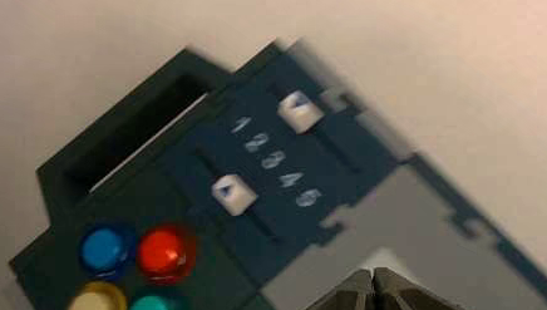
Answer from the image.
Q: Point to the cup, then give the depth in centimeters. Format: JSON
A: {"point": null, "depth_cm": null}
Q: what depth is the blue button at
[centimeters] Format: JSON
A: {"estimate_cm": 28.9}
